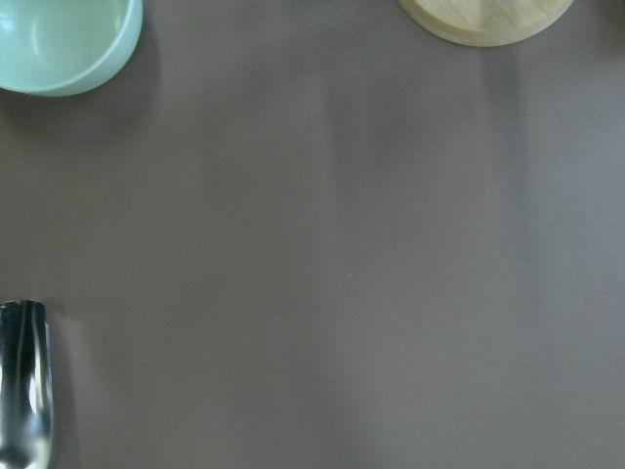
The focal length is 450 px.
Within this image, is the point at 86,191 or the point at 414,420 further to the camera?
the point at 86,191

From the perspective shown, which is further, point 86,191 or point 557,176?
point 86,191

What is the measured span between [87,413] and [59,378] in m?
0.035

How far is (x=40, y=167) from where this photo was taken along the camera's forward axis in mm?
354

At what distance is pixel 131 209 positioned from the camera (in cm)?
34.8

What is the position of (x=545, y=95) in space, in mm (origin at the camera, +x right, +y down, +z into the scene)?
(170, -101, 330)

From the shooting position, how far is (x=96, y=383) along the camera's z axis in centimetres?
34.6

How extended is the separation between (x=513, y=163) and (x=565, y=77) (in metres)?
0.074

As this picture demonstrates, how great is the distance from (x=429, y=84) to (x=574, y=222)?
5.73 inches

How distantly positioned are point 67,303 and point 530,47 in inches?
15.73

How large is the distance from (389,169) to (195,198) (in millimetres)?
148

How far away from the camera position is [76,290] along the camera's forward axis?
35.0 centimetres

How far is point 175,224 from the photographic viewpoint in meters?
0.346

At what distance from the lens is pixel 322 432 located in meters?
0.333

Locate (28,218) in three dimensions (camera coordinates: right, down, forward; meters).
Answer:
(-0.223, -0.012, 0.353)

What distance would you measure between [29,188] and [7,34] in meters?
0.118

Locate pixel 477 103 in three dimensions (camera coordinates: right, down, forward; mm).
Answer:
(121, -96, 334)

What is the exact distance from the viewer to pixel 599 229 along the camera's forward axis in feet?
1.064

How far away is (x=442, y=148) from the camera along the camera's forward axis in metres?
0.334

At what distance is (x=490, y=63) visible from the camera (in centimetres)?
33.4
